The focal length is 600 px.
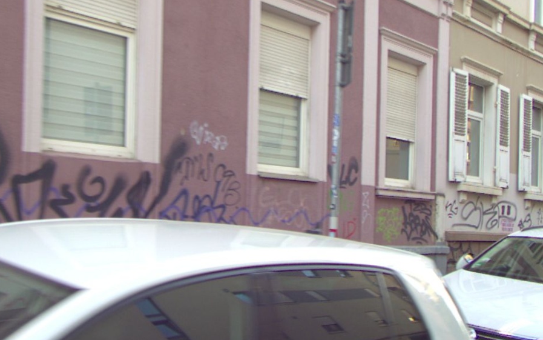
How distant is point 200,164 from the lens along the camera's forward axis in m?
6.48

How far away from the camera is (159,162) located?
608cm

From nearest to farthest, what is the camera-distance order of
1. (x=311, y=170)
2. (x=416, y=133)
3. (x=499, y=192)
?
(x=311, y=170)
(x=416, y=133)
(x=499, y=192)

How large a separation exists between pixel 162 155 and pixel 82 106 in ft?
3.02

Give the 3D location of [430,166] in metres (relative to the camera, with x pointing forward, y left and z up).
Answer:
(9.97, -2.52, 0.02)

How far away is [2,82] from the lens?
195 inches

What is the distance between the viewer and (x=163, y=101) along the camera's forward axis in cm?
617

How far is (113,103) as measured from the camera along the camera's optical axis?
6.07 m

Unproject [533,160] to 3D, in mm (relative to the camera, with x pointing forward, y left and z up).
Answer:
(13153, -5399, 162)

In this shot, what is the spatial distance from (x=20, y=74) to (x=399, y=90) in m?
6.15

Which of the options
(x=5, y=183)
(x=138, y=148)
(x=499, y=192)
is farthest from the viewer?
(x=499, y=192)

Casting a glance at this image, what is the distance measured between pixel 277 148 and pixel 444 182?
371cm

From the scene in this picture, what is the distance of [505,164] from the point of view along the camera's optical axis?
1168 cm

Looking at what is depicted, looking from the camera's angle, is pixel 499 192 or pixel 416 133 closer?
pixel 416 133

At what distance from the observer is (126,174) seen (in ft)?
19.1

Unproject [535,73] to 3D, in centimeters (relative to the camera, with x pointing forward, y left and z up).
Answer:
(1281, -522, 181)

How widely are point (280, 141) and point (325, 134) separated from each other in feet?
1.97

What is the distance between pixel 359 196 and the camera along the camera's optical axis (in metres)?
8.50

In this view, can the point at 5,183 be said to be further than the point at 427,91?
No

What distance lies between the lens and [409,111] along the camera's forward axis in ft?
32.4

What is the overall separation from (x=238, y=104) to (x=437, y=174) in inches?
177

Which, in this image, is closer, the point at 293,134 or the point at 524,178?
the point at 293,134

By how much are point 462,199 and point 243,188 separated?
5190mm
